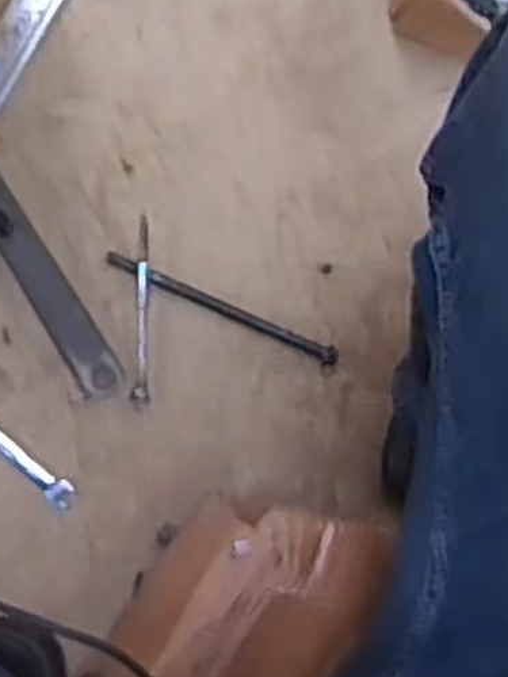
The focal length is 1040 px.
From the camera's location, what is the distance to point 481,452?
441 mm

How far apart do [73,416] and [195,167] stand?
0.21 meters

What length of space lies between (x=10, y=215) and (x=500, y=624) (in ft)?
1.50

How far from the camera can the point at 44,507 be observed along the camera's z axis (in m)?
0.79

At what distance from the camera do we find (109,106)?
2.579ft

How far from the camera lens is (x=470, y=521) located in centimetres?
45.7

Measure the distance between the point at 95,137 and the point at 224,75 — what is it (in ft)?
0.35

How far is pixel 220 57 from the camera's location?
0.80 metres

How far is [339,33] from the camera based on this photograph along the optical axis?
80.2cm

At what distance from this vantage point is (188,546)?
779 mm

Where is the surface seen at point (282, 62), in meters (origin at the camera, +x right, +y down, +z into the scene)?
(0.020, -0.205, 0.803)

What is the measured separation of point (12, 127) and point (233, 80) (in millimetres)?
169

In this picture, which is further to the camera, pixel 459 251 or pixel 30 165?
pixel 30 165

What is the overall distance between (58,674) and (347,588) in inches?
11.33

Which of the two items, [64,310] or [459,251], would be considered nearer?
[459,251]

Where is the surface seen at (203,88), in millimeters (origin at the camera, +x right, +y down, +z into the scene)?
(-38, -186, 797)

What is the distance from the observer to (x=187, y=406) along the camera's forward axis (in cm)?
79.8

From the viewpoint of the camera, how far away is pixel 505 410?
42.1 cm

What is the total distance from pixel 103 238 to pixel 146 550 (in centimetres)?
24.2

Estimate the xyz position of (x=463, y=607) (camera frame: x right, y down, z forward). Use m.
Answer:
(0.094, 0.121, 0.468)
